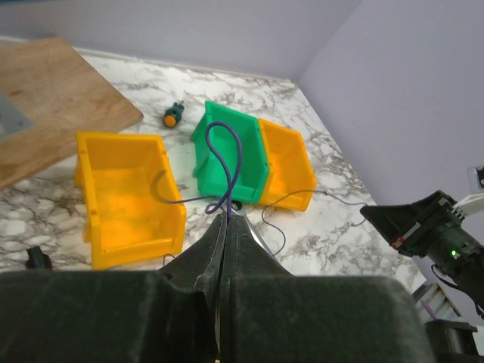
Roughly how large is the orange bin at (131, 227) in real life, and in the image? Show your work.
Real size ≈ 17.9 cm
Edges: (120, 135), (141, 260)
Size in the image = √((141 - 120)² + (260 - 135)²) = 127 px
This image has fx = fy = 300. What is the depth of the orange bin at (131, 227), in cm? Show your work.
Distance = focal length × real size / size in the image = 300 × 17.9 / 127 = 42.3 cm
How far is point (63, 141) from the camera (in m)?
0.448
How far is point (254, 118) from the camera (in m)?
0.618
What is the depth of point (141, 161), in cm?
48.8
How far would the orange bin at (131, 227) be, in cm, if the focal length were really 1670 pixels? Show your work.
Distance = focal length × real size / size in the image = 1670 × 17.9 / 127 = 235.4 cm
